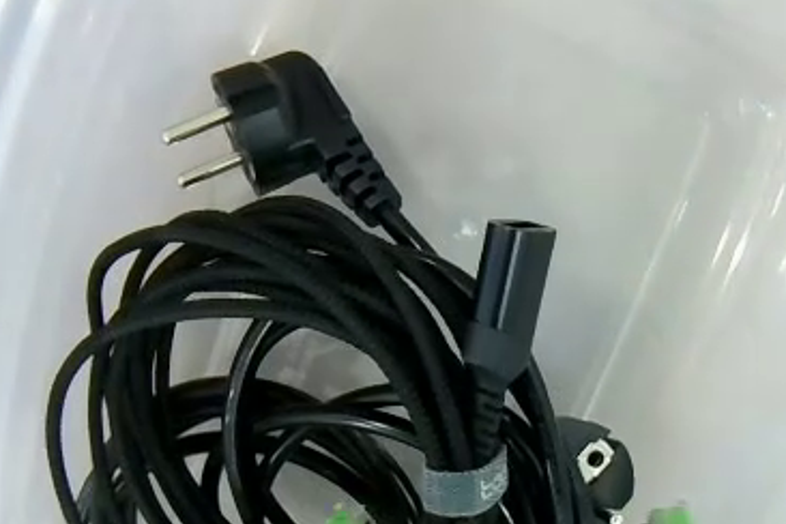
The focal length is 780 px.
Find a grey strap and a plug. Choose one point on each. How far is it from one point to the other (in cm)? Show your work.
Grey strap: pixel (454, 495), depth: about 16.8 cm
Plug: pixel (286, 119), depth: about 18.8 cm
Difference across the image: about 10.2 cm
Depth difference = 18.8 - 16.8 = 2.0 cm
Straight-line distance = sqrt(difference across the image^2 + depth difference^2) = sqrt(10.2^2 + 2.0^2) = 10.4 cm
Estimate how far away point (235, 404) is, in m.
0.198
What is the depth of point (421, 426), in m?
0.166
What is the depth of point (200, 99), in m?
0.198
